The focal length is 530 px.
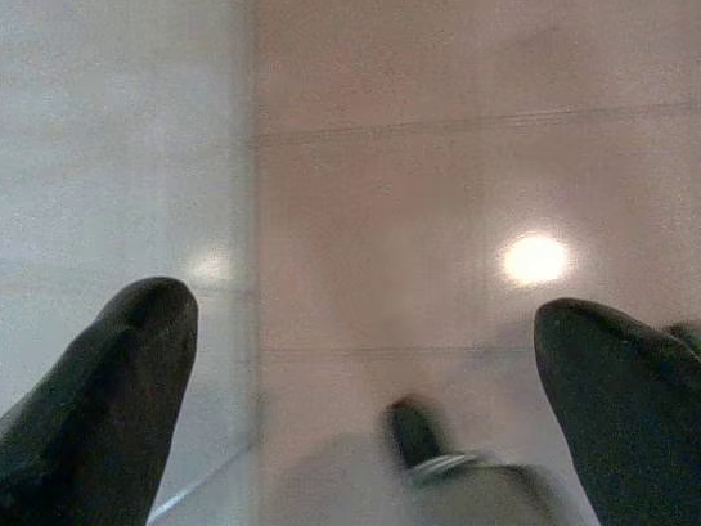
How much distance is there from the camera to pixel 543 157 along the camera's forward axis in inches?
25.87

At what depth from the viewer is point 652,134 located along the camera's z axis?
64.6cm

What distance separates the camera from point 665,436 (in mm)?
69

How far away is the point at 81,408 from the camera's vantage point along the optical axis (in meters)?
0.06

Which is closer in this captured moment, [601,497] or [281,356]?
[601,497]

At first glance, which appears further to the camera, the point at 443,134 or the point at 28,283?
the point at 443,134

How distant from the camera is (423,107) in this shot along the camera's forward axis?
0.68 meters

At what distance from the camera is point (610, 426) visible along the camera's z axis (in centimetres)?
8.1

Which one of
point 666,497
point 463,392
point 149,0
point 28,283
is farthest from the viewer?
point 463,392

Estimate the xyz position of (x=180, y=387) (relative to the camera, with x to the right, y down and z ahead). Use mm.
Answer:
(-30, 22, 91)

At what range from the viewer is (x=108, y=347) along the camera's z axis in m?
0.07

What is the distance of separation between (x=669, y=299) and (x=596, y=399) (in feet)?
2.09

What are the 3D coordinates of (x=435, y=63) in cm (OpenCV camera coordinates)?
(10.7, -25.4, 68.1)

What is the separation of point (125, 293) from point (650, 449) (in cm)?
8.7

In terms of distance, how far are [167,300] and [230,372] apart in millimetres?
572

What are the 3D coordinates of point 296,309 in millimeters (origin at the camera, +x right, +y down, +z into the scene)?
(-70, 60, 673)

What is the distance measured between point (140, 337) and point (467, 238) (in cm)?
60.9

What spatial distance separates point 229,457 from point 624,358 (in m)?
0.63

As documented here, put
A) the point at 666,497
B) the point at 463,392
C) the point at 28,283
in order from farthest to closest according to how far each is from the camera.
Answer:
the point at 463,392
the point at 28,283
the point at 666,497

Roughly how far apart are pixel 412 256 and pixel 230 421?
30.3 cm

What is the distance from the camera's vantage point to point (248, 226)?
26.87 inches

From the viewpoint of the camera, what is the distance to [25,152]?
11.64 inches
